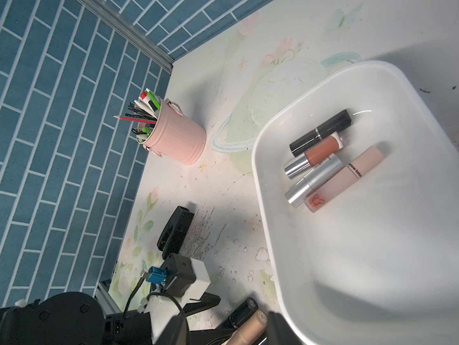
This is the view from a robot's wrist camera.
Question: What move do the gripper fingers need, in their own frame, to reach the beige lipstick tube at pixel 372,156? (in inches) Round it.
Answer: right: 7, up: 1, forward: 7

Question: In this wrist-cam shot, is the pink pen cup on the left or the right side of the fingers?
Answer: left

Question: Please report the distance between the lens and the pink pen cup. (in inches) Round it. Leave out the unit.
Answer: 17

